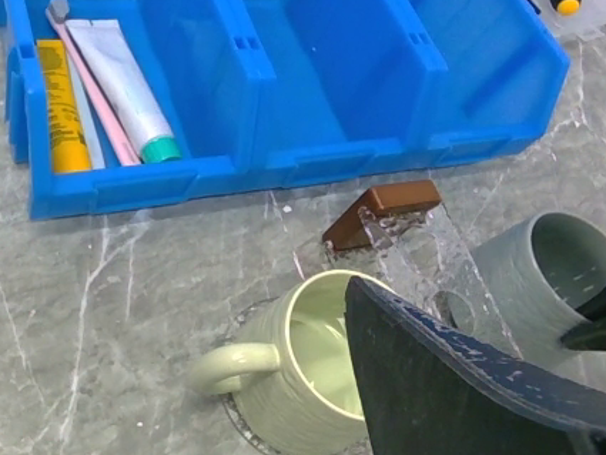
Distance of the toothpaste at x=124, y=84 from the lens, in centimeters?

Close to 46 cm.

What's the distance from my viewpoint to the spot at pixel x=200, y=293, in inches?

Approximately 17 in.

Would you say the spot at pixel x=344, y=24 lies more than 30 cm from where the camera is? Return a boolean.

True

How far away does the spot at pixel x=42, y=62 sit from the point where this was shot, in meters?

That's 0.45 m.

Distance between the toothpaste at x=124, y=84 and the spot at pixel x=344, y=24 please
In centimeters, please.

21 cm

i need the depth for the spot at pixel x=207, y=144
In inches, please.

Roughly 18 in from the viewpoint.

